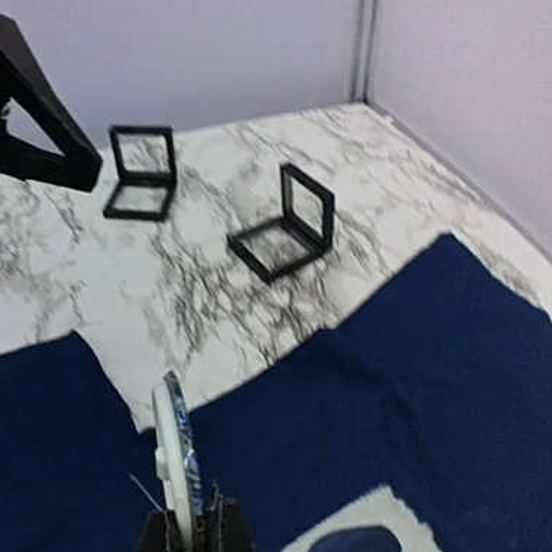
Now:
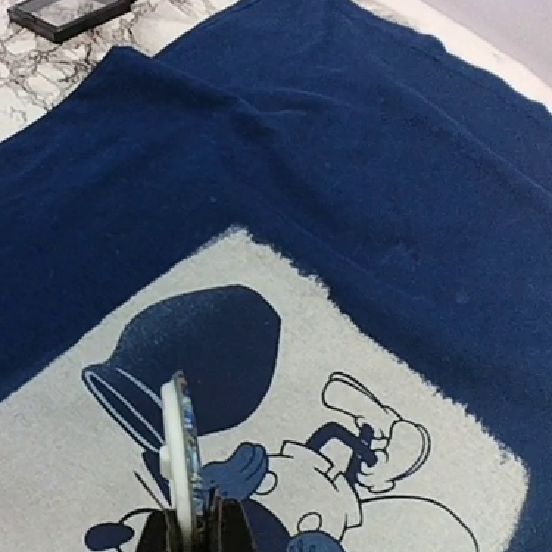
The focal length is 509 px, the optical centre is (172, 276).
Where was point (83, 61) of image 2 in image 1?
[287, 308]
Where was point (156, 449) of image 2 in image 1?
out of view
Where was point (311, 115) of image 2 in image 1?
[445, 394]
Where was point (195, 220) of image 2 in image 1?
[360, 475]
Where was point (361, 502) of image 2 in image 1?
out of view
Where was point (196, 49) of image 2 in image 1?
[371, 318]
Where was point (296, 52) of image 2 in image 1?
[442, 327]
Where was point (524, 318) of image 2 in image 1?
out of view
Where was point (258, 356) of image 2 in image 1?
out of view
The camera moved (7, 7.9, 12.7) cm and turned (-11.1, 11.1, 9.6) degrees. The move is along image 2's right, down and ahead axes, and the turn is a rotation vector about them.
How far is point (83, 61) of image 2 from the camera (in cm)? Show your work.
Same point in image 1: (287, 308)
Lens distortion: too large to triangulate
Depth by eye: about 30.7 cm
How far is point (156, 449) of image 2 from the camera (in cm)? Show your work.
Same point in image 1: out of view, so can't triangulate
Depth by eye: about 17.0 cm
